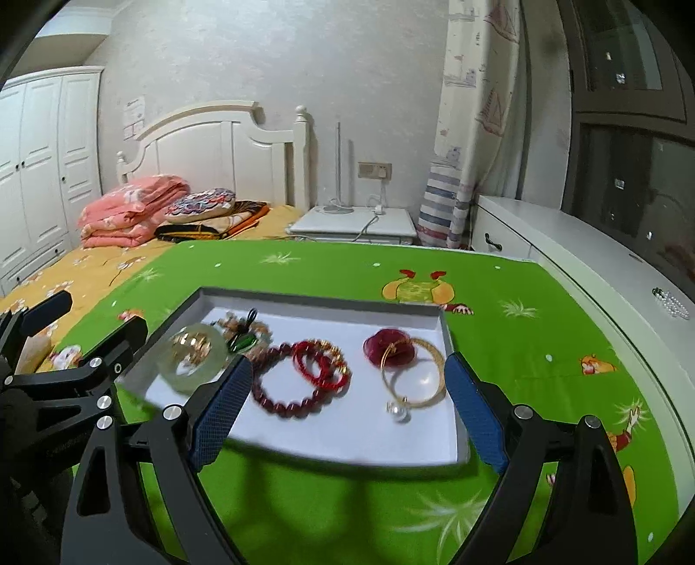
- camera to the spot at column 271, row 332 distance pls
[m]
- I'd say 0.280 metres.
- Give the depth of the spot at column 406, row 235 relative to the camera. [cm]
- Roughly 105.6 centimetres from the viewpoint.
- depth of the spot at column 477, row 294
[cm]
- I'd say 35.1 centimetres.
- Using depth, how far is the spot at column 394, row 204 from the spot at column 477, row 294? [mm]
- About 1134 millimetres, straight-line.
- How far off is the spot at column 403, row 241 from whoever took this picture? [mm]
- 1075 millimetres or so.
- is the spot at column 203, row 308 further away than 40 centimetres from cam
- Nope
